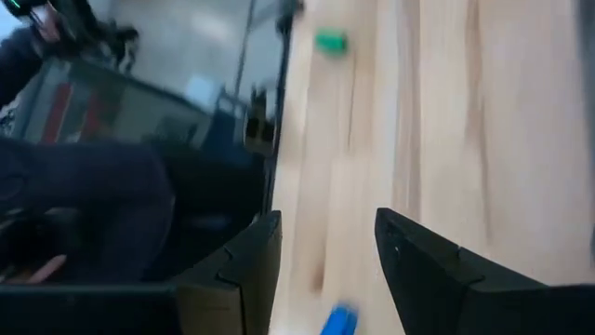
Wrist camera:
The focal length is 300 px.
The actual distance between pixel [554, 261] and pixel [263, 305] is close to 7.1 inches.
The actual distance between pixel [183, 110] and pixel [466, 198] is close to 52.2 inches.
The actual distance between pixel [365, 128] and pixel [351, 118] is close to 0.9 inches.
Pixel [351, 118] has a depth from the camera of 12.0 inches.
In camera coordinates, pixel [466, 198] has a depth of 8.3 inches.
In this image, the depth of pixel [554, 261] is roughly 6.7 inches.
